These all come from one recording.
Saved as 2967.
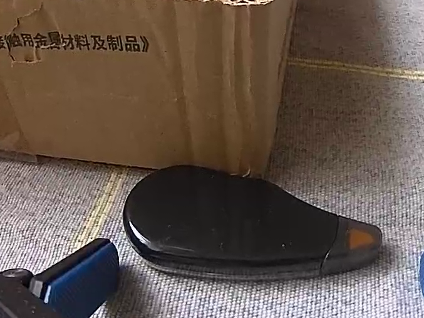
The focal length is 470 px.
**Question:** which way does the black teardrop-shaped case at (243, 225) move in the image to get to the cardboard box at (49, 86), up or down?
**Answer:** Up.

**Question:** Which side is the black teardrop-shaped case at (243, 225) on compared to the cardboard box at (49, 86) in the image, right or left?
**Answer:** Right.

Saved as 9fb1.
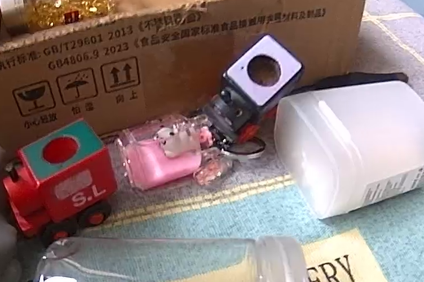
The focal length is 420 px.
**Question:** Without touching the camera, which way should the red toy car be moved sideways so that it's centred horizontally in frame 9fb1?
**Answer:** Right.

